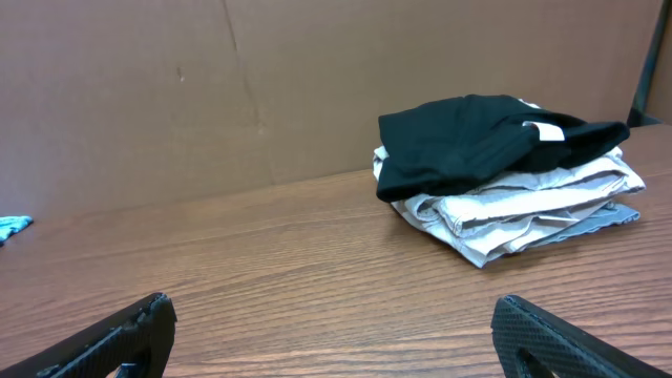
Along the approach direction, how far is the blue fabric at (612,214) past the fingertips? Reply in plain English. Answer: The approach depth from the fingertips to the blue fabric at (612,214) is about 246 mm.
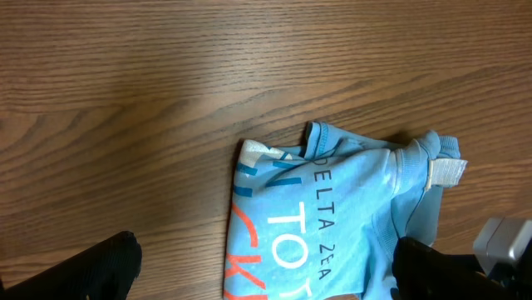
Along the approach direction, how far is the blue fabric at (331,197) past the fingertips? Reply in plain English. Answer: The approach depth from the fingertips to the blue fabric at (331,197) is about 134 mm.
